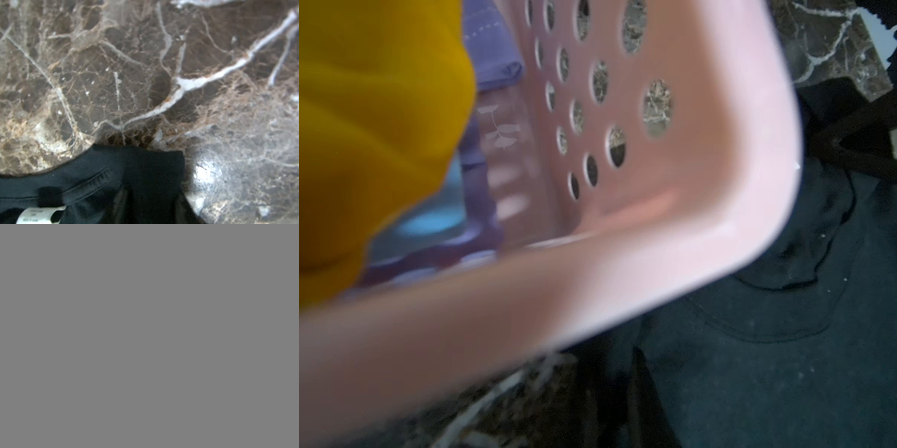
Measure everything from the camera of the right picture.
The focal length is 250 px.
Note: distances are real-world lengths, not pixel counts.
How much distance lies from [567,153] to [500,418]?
8.8cm

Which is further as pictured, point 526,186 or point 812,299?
point 812,299

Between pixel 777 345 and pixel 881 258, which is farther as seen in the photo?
pixel 881 258

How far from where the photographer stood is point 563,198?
101 millimetres

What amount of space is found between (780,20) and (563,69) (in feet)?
0.694

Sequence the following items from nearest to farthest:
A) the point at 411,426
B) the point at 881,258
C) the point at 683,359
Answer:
the point at 411,426 < the point at 683,359 < the point at 881,258

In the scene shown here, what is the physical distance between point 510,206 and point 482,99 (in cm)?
4.1

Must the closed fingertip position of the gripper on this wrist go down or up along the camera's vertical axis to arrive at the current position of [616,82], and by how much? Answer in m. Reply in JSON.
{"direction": "up", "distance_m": 0.077}

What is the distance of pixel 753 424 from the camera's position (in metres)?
0.114

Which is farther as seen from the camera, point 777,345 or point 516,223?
point 777,345

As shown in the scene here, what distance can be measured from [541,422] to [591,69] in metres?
0.109

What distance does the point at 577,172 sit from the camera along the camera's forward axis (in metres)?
0.084

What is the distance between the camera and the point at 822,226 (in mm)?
144

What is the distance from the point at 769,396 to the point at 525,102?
0.560 feet

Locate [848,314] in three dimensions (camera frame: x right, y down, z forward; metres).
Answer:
(0.151, 0.051, 0.142)

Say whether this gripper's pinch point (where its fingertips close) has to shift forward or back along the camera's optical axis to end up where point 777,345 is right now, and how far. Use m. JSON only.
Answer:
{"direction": "forward", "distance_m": 0.028}

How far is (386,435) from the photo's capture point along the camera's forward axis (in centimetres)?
8.0

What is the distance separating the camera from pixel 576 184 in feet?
0.288

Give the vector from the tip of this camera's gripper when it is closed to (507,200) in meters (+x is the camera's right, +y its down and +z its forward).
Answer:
(-0.041, -0.057, 0.004)

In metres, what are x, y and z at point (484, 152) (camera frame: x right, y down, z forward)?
(-0.043, -0.026, 0.099)

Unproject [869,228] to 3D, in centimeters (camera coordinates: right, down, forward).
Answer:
(18.4, 0.3, 15.8)

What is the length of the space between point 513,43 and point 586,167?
0.062 m

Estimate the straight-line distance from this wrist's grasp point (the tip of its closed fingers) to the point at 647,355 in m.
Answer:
0.023

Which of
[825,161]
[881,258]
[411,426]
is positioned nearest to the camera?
[411,426]

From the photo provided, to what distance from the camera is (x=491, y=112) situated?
10.2 centimetres

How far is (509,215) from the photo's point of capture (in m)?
0.099

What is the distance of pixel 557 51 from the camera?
3.03 inches
